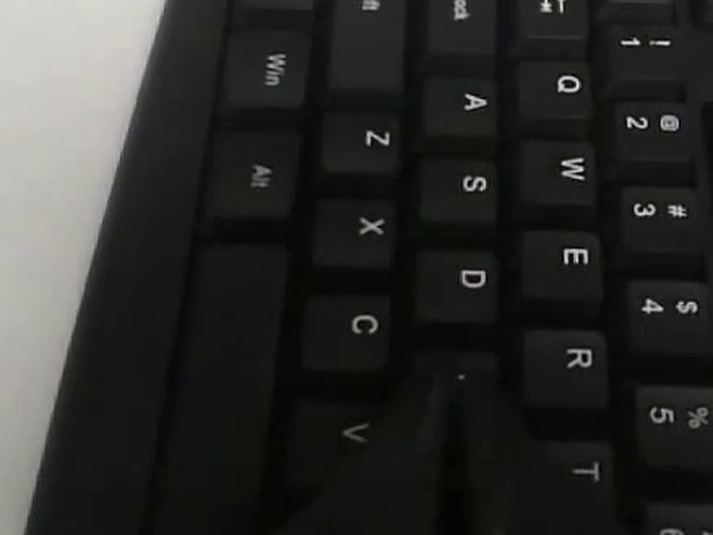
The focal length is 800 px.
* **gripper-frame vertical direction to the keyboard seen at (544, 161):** up
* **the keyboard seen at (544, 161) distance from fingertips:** 6.3 centimetres
